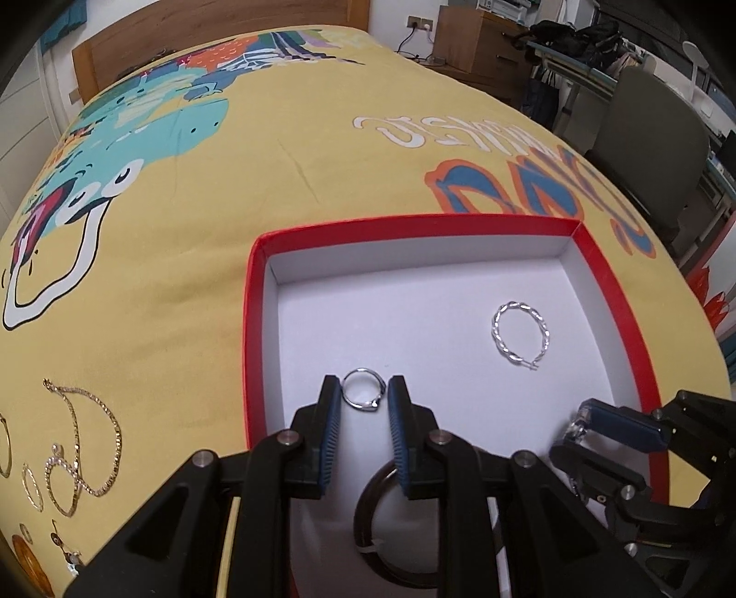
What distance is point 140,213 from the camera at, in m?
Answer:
0.176 metres
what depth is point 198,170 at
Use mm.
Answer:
208 millimetres
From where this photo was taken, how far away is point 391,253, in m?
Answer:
0.147 metres
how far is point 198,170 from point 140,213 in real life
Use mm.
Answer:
68 millimetres
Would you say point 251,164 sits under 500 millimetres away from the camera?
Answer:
yes
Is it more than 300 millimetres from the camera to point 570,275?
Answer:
no
